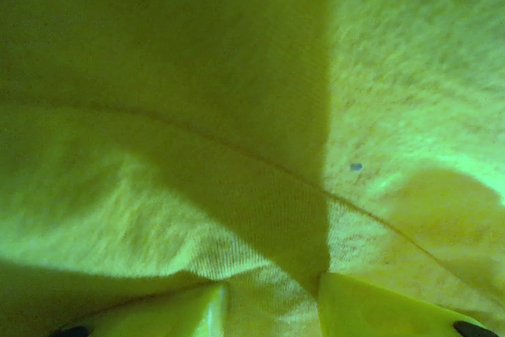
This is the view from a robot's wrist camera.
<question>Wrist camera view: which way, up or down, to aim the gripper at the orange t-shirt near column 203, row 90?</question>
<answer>up</answer>
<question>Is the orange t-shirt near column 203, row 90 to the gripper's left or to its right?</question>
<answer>left</answer>
